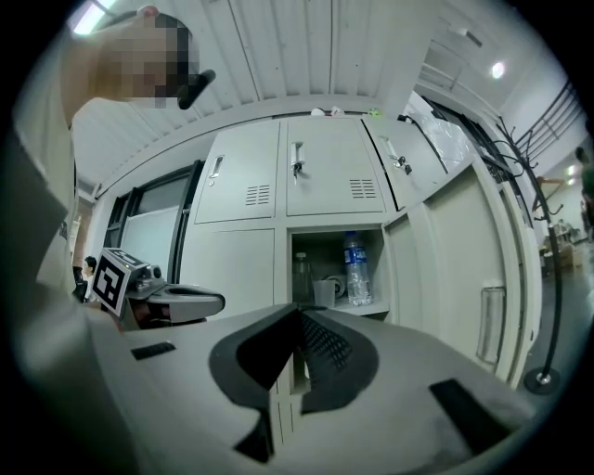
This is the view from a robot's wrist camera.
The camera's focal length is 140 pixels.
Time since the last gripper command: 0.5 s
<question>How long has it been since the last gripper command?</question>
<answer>0.5 s</answer>
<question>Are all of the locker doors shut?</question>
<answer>No, at least one locker door is open.</answer>
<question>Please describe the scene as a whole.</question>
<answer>A gripper points at a bank of pale metal lockers, one of which is open with bottles and other items inside. A person with a blurred face is at the upper left, next to the lockers. A coat stand is on the right, and the ceiling above is white and ribbed.</answer>
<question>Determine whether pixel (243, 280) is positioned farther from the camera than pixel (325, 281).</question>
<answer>No</answer>
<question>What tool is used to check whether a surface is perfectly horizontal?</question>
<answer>A spirit level</answer>
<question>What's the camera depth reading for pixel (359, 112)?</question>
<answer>Approximately 1069 mm</answer>
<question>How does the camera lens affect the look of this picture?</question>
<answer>It is a fisheye view, with curved lines and dark rounded corners.</answer>
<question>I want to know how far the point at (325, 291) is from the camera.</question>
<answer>Approximately 376 mm</answer>
